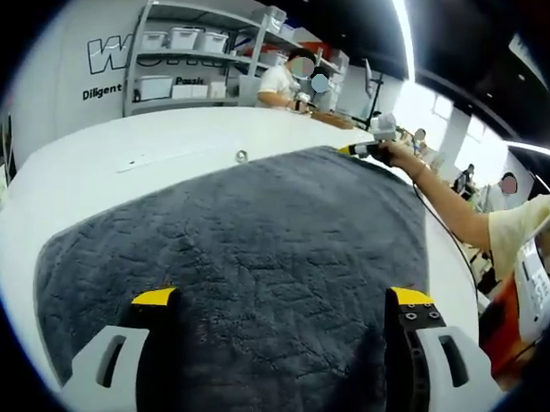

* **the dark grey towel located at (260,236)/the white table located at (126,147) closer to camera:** the dark grey towel
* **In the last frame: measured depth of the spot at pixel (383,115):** 40 centimetres
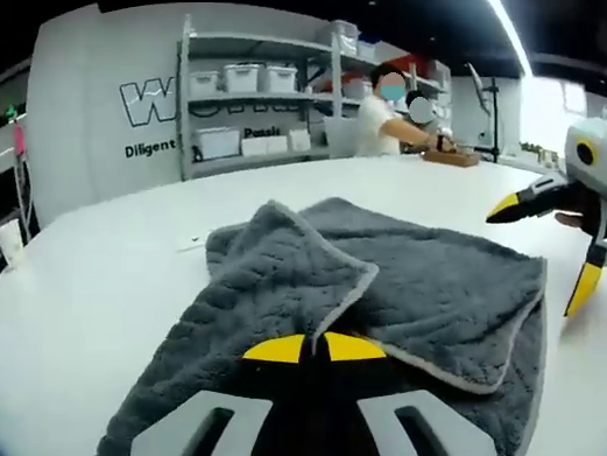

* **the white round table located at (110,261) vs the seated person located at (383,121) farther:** the seated person
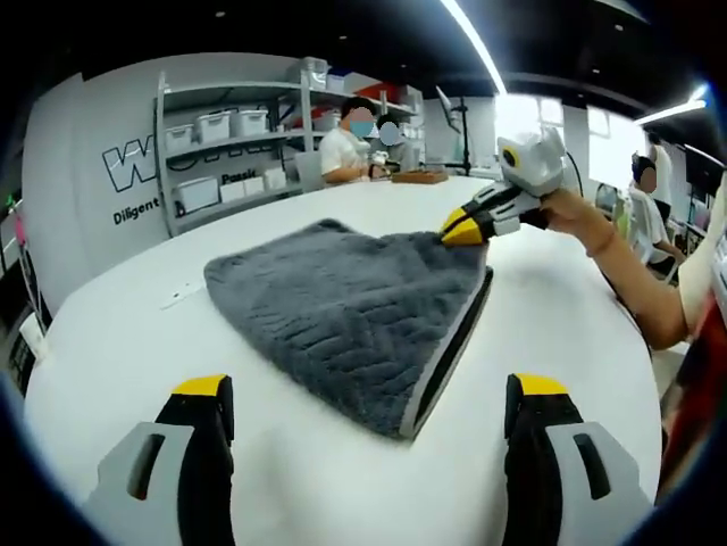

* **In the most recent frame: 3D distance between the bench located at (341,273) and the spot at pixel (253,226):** 47 centimetres
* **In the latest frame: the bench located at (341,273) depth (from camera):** 28 centimetres
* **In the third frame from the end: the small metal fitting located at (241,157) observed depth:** 34 centimetres
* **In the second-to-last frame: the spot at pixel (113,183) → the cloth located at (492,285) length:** 267 centimetres
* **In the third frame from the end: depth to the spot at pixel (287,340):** 10 centimetres
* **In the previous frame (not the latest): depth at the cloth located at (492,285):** 17 centimetres
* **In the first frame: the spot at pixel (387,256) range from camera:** 19 centimetres
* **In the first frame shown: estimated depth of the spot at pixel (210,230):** 17 centimetres
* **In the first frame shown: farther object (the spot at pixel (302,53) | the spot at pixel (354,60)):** the spot at pixel (354,60)
